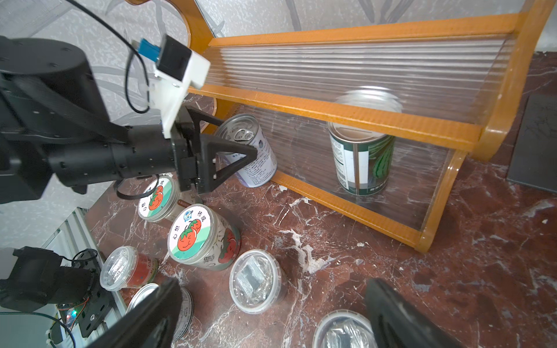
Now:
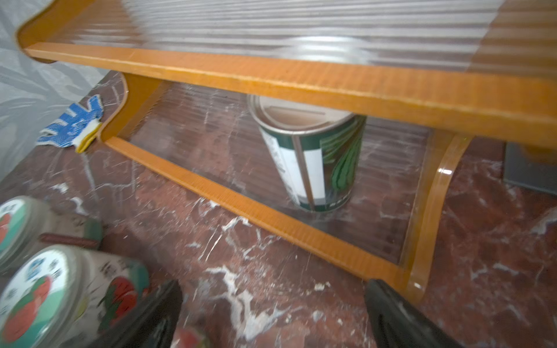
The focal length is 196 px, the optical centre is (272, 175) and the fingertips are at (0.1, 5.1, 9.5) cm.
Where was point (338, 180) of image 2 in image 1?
[377, 171]
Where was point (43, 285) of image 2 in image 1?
[196, 224]
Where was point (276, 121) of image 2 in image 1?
[343, 135]
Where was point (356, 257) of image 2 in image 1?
[387, 223]
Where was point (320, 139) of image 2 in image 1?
[368, 145]
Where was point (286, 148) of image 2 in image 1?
[348, 150]
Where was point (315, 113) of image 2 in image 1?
[366, 132]
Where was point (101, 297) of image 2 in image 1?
[222, 237]
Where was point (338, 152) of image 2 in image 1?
[378, 153]
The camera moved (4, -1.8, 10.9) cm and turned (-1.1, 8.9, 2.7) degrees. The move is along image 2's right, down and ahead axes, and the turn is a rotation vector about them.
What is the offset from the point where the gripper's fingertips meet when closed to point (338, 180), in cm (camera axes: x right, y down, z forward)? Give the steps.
Match in image 1: (377, 171)
Lens distortion: small
Corrected for the turn = (377, 171) rotated by (1.1, -8.9, -2.7) degrees = (340, 164)
Shift in y = 164 - 180 = -16 px
Pixels from centre = 164 - 175 = -11 px
Depth = (focal length · move down - pixels from centre · move ahead) / shift = (196 · (-1.8) - (-11) · 10.9) / (-16) = (-352.8 - (-119.9)) / (-16) = -232.9 / (-16) = 14.6 cm
Right of the camera = (x - centre x) · depth / focal length = (338 - 272) · 14.6 / 196 = 4.9 cm
Down from the camera = (y - centre y) · depth / focal length = (180 - 175) · 14.6 / 196 = 0.4 cm
From the fingertips = (right, down, depth) - fingertips = (4.9, 0.4, 14.6) - (0.1, 5.1, 9.5) = (4.8, -4.7, 5.1) cm
Is that point where the fingertips would close? no
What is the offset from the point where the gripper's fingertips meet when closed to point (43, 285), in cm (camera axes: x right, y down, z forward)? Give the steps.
Match in image 1: (196, 224)
Lens distortion: small
Corrected for the turn = (196, 224) rotated by (1.1, -8.9, -2.7) degrees = (161, 228)
Shift in x = 161 - 43 = 118 px
Pixels from centre = 161 - 272 = -111 px
Depth = (focal length · move right - pixels from centre · move ahead) / shift = (196 · 4 - (-111) · 10.9) / 118 = (784 - (-1209.9)) / 118 = 1993.9 / 118 = 16.9 cm
Right of the camera ≈ -19.8 cm
Down from the camera ≈ 8.9 cm
From the fingertips = (right, down, depth) - fingertips = (-19.8, 8.9, 16.9) - (0.1, 5.1, 9.5) = (-19.9, 3.8, 7.4) cm
Is that point where the fingertips would close? no
